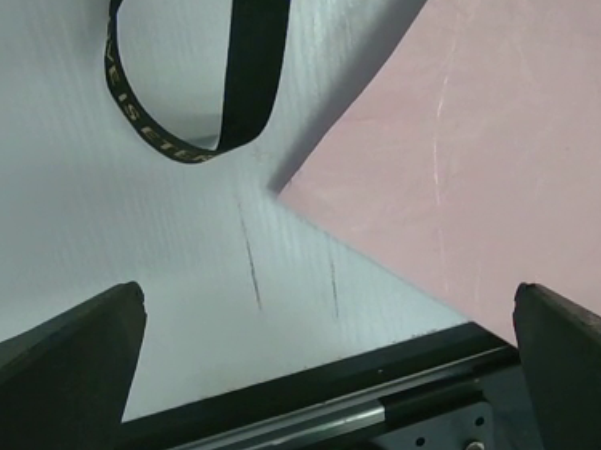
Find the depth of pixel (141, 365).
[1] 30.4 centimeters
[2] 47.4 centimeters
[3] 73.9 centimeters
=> [1] 30.4 centimeters
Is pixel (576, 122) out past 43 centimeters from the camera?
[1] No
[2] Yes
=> [1] No
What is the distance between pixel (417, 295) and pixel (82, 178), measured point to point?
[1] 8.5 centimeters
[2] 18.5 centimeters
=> [2] 18.5 centimeters
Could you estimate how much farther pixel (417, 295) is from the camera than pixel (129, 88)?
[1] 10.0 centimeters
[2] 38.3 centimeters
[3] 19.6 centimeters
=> [1] 10.0 centimeters
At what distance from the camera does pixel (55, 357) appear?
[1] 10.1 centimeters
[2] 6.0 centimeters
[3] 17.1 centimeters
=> [1] 10.1 centimeters
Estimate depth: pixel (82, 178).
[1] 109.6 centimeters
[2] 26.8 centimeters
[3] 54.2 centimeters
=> [2] 26.8 centimeters
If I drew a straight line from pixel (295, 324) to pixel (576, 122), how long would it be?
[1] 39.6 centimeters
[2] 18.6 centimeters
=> [2] 18.6 centimeters
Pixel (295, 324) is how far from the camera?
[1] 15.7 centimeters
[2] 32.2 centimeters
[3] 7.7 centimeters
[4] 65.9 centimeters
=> [2] 32.2 centimeters
